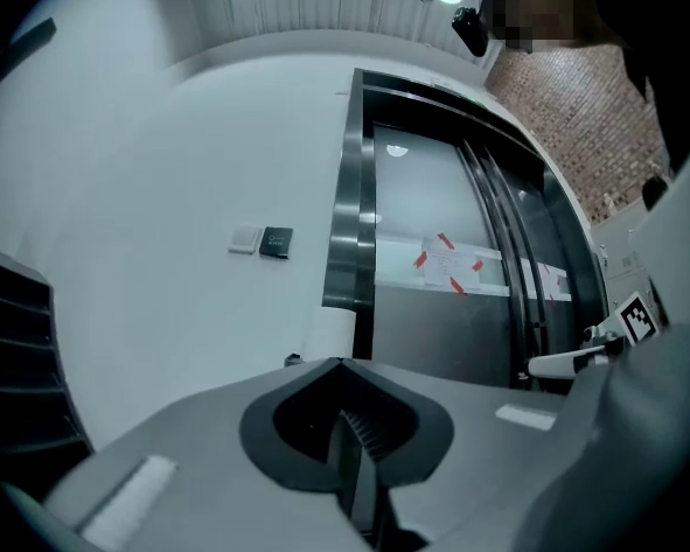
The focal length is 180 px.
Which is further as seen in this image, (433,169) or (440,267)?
(433,169)

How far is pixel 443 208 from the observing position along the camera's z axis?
0.81 m

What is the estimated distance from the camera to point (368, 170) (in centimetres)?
84.2

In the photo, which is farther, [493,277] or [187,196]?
[493,277]

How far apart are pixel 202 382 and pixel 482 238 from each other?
1.28 metres

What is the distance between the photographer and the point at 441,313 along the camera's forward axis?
651 millimetres

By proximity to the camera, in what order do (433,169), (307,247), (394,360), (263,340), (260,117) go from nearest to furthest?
(263,340)
(307,247)
(394,360)
(260,117)
(433,169)

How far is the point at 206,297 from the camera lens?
1.375 feet

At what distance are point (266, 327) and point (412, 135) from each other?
1.45m

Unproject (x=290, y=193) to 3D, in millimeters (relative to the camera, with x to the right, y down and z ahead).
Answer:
(-182, -276, 536)

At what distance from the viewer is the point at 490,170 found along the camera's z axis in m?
0.97

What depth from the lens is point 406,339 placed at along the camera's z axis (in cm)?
61.4

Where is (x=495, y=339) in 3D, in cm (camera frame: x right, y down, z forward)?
(67.2, 28.5, 63.2)

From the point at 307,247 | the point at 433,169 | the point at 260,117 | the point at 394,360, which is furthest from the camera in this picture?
the point at 433,169

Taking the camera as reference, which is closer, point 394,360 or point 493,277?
point 394,360

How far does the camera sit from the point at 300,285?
1.498 ft

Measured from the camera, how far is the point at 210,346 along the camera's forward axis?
384 millimetres

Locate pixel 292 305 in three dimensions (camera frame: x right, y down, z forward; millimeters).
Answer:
(-135, 76, 440)

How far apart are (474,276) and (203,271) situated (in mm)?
1053

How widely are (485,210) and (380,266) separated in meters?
0.79

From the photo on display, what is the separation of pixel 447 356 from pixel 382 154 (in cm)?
108.8

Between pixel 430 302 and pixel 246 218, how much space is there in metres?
0.73

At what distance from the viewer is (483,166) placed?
40.45 inches
